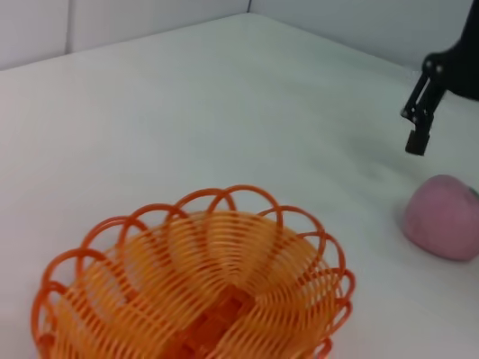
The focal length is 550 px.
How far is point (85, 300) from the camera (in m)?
0.255
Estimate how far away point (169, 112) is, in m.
0.491
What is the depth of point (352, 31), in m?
0.841
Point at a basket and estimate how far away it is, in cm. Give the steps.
Location: (194, 291)
Edge pixels: (44, 272), (351, 272)
Apparent size = 351 - 44 = 307 px
Actual size ≈ 15.6 cm
Distance = focal length * actual size / apparent size = 550 * 15.6 / 307 = 27.9 cm
